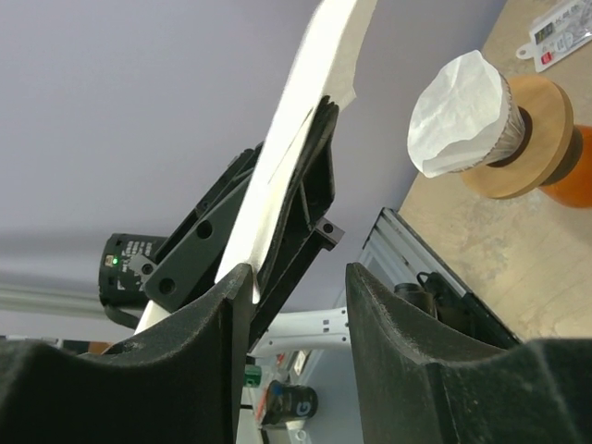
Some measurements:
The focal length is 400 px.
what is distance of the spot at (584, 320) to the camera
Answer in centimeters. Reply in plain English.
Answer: About 41.6 centimeters.
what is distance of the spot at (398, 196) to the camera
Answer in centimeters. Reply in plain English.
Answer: About 76.4 centimeters.
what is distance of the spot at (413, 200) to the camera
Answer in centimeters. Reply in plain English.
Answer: About 71.6 centimeters.
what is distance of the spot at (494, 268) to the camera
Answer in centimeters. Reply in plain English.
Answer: About 53.2 centimeters.
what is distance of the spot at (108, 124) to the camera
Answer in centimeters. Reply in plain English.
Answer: About 57.7 centimeters.
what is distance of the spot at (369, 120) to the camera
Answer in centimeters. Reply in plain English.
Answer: About 67.9 centimeters.
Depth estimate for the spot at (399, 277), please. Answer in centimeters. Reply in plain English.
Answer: Estimated at 70.4 centimeters.
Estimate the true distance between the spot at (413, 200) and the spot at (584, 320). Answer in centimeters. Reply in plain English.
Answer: Roughly 34.7 centimeters.
